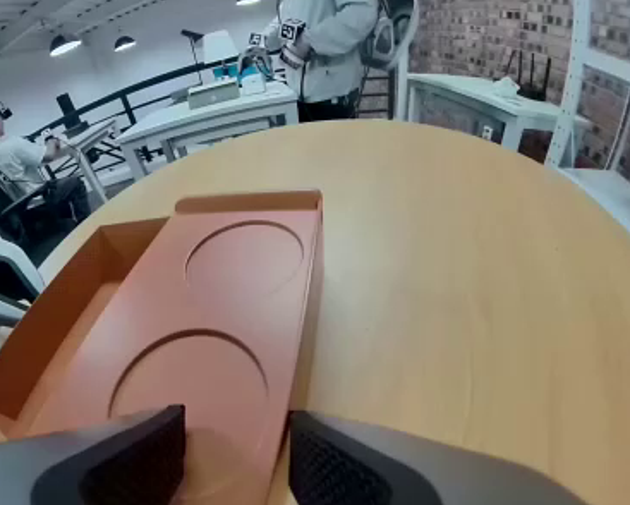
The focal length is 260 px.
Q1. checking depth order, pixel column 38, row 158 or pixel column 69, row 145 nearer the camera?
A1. pixel column 38, row 158

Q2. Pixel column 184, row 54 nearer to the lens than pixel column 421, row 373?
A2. no

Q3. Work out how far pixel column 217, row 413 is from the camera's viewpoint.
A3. about 9 cm

